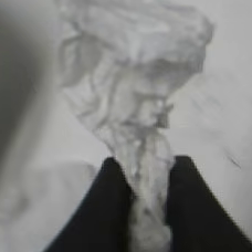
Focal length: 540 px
How far from the camera would you say pixel (198, 206) is?
[A] 7.9 inches
[B] 3.8 inches
[B] 3.8 inches
How far from the camera would you say pixel (51, 222) is?
[A] 11.6 inches
[B] 19.4 inches
[A] 11.6 inches
How far from the camera would you say pixel (231, 154) is?
[A] 11.1 inches
[B] 29.5 inches
[C] 18.1 inches
[D] 47.9 inches
[A] 11.1 inches
How far from the camera would you say pixel (63, 139) is?
[A] 6.0 inches
[B] 23.3 inches
[C] 11.8 inches
[C] 11.8 inches
